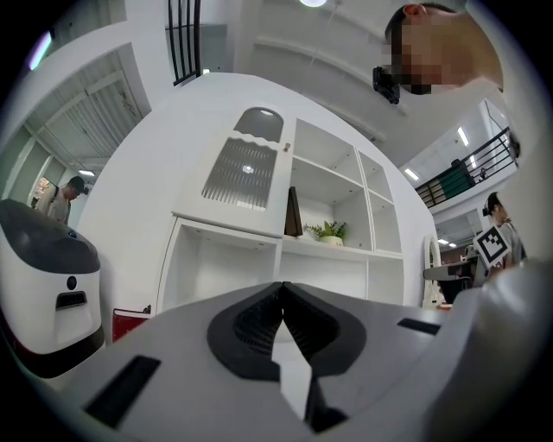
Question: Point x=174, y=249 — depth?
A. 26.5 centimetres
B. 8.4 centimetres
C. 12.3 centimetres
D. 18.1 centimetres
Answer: A. 26.5 centimetres

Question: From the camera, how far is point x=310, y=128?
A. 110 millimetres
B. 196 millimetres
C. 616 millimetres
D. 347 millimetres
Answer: C. 616 millimetres

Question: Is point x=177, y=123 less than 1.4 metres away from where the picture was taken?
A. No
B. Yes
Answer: B. Yes

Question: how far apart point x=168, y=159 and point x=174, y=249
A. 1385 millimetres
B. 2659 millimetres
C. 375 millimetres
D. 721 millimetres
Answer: D. 721 millimetres

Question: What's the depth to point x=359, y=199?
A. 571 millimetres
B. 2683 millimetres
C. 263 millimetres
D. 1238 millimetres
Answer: A. 571 millimetres

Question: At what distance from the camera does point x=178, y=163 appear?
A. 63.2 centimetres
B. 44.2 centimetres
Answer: A. 63.2 centimetres

